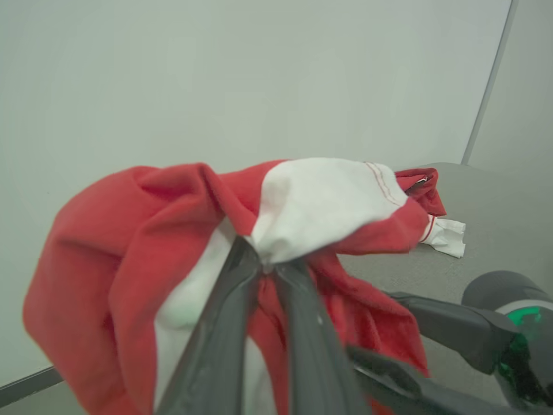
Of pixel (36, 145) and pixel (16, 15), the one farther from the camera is pixel (36, 145).
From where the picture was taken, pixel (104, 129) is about 0.480 m away.
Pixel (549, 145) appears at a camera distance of 1.102 m.
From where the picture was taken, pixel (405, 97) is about 1.062 m away.
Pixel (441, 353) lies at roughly 0.387 m from the camera.
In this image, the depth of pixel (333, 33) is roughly 0.728 m.
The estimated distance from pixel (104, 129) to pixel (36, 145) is 0.108 m.
